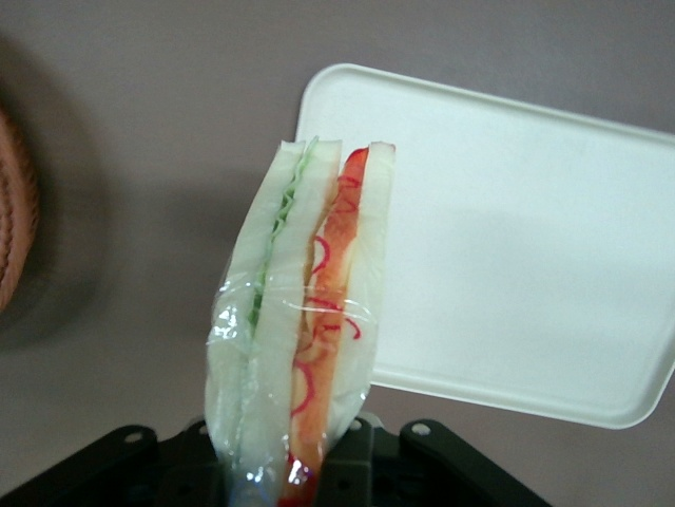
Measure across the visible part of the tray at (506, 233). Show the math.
Real size ≈ 27.2 cm
Edges: (457, 399), (512, 102)
Size in the image = √((512 - 457)² + (399 - 102)²) = 302 px
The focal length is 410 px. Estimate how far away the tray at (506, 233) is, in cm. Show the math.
Distance = focal length × real size / size in the image = 410 × 27.2 / 302 = 36.9 cm
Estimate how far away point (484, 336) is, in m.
0.378
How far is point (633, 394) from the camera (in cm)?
39.2
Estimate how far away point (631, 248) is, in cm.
35.3
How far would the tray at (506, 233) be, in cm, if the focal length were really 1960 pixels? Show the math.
Distance = focal length × real size / size in the image = 1960 × 27.2 / 302 = 176.5 cm
